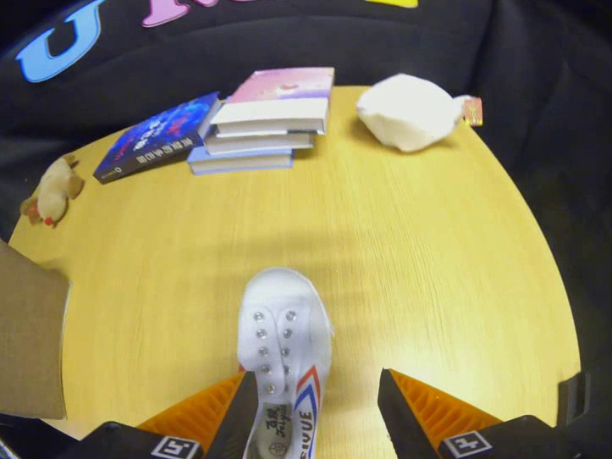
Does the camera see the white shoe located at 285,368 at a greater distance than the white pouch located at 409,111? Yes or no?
No.
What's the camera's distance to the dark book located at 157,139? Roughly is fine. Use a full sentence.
The z-distance from the camera to the dark book located at 157,139 is 16 inches.
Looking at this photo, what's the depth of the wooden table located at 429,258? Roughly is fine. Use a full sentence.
The z-distance from the camera to the wooden table located at 429,258 is 12 inches.
